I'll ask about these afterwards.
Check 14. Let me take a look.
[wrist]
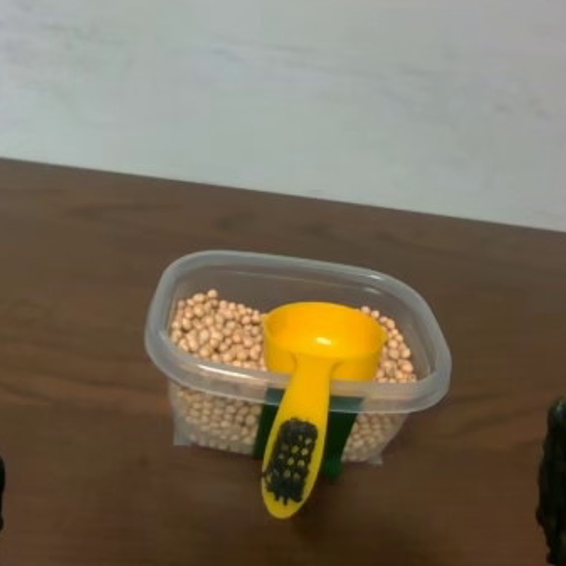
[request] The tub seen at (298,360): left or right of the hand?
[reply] right
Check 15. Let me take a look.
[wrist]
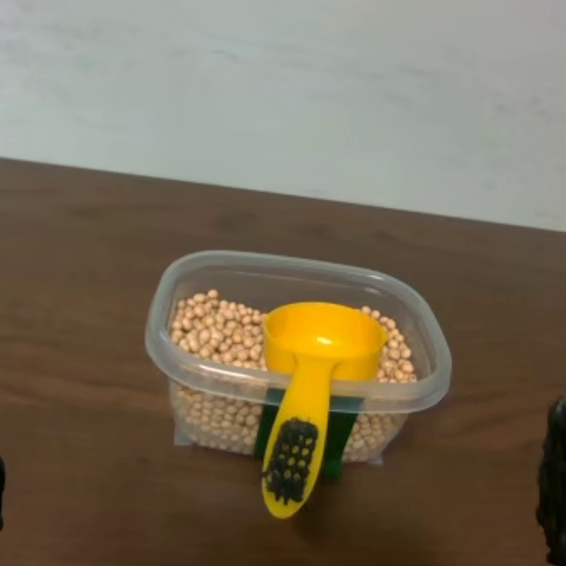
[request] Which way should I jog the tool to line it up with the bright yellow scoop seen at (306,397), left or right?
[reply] right
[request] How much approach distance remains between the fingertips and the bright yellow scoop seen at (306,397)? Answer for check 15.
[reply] 12 cm
